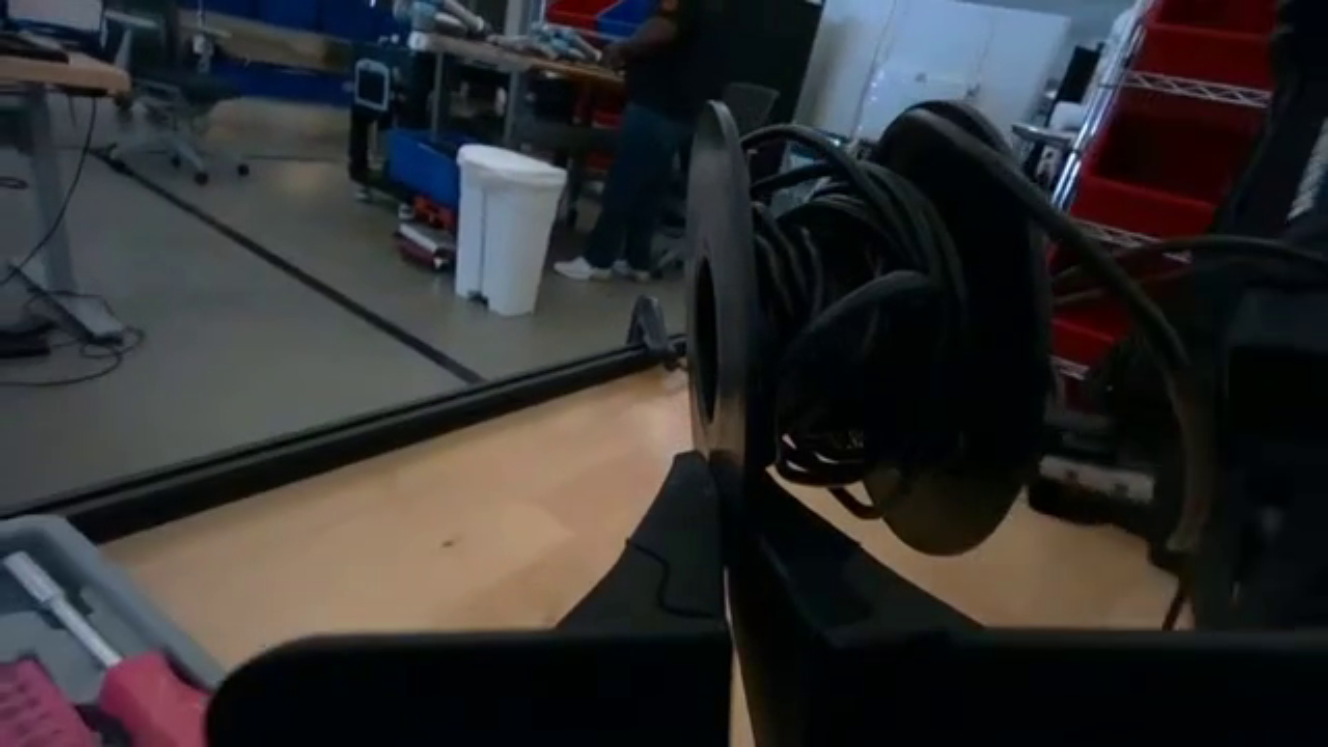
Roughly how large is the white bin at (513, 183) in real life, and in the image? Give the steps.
Actual size ≈ 60.9 cm
Edges: (480, 296), (515, 155)
Size in pixels = √((515 − 480)² + (296 − 155)²) = 145 px
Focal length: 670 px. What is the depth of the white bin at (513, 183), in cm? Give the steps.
Distance from the camera = focal length × actual size / size in pixels = 670 × 60.9 / 145 = 281.4 cm
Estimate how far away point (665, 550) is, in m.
0.074
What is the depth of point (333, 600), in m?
0.297
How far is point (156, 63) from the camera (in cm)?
358.5
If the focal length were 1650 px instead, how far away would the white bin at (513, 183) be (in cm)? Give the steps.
Distance from the camera = focal length × actual size / size in pixels = 1650 × 60.9 / 145 = 693.0 cm
